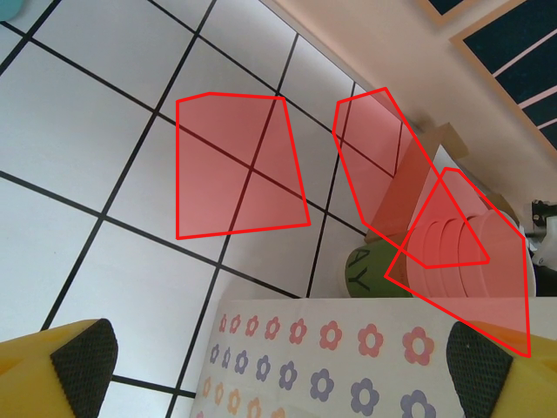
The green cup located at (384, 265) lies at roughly 12.3 inches from the camera.
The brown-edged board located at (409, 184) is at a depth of 16.6 inches.
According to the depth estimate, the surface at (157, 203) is 10.9 inches from the camera.
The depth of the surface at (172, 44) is 12.4 inches.
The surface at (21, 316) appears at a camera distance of 8.4 inches.
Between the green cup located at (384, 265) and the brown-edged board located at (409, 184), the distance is 6.0 inches.
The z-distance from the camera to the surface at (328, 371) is 6.4 inches.
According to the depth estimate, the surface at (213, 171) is 12.3 inches from the camera.
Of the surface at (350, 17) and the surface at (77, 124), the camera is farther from the surface at (350, 17).
